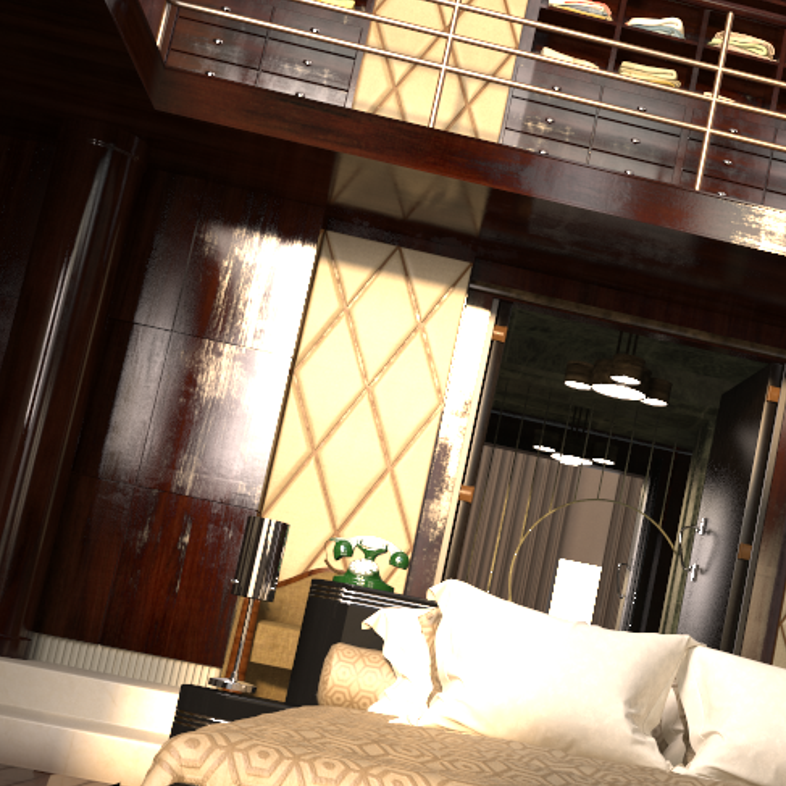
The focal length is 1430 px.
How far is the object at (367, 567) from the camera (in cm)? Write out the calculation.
Edges: (331, 553), (408, 567)
Real span ≈ 19.1 cm
Span in pixels = sqrt((408 - 331)^2 + (567 - 553)^2) = 78 px
Depth = focal length * real span / span in pixels = 1430 * 19.1 / 78 = 350.2 cm
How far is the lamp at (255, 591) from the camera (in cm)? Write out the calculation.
Edges: (268, 518), (229, 692)
Real span ≈ 40.1 cm
Span in pixels = sqrt((268 - 229)^2 + (692 - 518)^2) = 178 px
Depth = focal length * real span / span in pixels = 1430 * 40.1 / 178 = 322.2 cm
